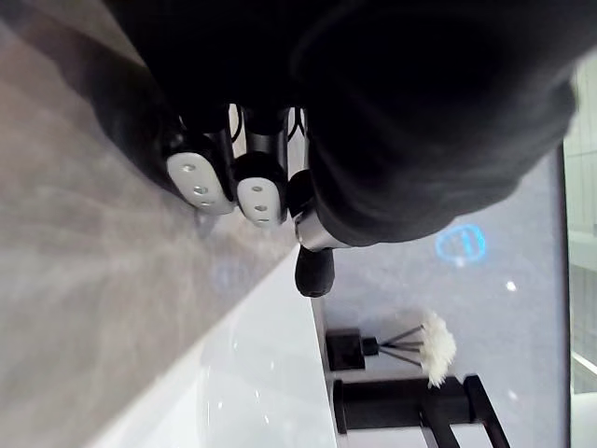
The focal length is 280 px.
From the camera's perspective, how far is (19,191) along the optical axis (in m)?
0.06

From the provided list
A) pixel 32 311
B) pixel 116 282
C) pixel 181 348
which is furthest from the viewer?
pixel 181 348

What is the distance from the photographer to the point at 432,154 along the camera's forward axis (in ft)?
0.17

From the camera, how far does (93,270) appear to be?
0.08 metres

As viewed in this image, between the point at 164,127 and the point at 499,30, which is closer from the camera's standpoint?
the point at 499,30

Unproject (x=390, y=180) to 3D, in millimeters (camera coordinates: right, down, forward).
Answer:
(18, -11, 61)

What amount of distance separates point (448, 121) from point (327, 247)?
0.249 feet

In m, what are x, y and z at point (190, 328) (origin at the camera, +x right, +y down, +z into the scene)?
(-0.050, 0.040, 0.121)

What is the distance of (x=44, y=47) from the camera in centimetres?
6.6

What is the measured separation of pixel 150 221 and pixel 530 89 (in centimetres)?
10.6

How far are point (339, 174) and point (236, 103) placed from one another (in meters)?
0.04

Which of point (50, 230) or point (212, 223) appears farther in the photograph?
point (212, 223)

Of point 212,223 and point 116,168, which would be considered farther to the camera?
point 212,223

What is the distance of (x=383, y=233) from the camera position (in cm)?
8.3

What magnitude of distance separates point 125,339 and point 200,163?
0.195 feet

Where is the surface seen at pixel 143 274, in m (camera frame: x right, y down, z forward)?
(-0.054, 0.013, 0.094)

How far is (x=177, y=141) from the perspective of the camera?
9.2 centimetres

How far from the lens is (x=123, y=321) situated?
0.09m

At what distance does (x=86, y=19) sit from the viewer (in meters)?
0.08

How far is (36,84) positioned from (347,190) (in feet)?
0.25

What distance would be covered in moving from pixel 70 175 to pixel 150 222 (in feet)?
0.10

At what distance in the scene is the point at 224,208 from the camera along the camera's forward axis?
0.12 m

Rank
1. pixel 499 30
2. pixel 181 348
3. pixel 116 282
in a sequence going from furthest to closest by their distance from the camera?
pixel 181 348
pixel 116 282
pixel 499 30
